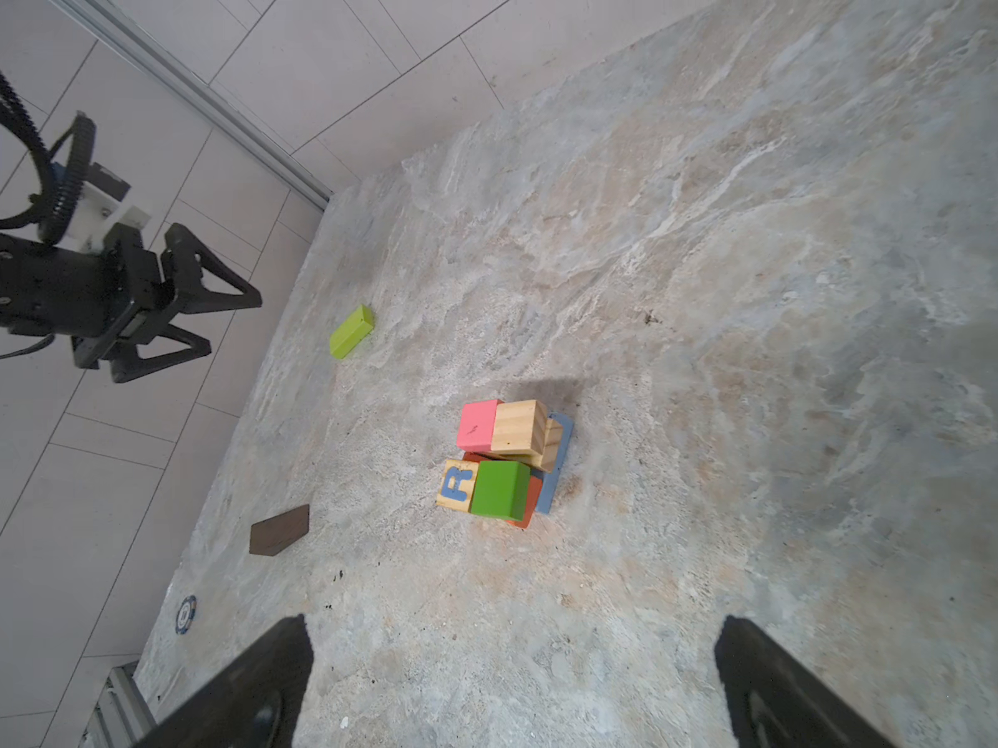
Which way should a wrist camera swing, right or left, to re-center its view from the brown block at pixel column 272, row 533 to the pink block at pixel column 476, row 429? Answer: Right
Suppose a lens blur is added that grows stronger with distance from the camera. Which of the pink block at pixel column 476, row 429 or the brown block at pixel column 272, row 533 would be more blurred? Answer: The brown block
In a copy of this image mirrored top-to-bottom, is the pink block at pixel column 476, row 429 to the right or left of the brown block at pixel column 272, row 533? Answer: Right
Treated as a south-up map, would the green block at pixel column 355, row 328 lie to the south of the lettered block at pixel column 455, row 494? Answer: Yes
